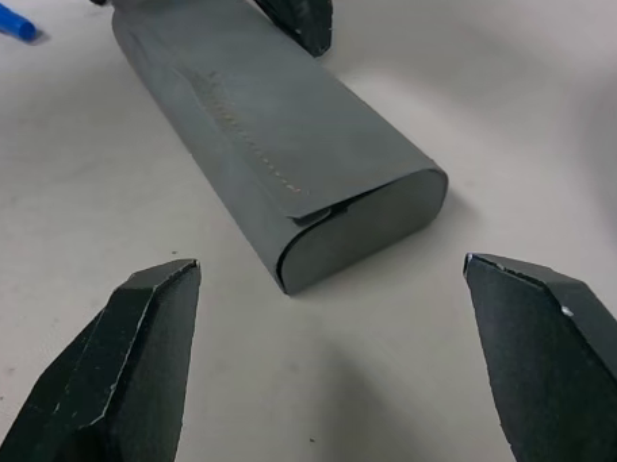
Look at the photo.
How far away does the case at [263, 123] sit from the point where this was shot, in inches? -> 6.6 inches
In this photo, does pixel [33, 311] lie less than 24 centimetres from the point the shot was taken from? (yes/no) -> yes
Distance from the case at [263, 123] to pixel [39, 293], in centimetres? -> 8.9 centimetres
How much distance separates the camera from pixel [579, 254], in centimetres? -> 17.0 centimetres
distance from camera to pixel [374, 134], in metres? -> 0.164 metres
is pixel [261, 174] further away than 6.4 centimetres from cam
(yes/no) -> yes
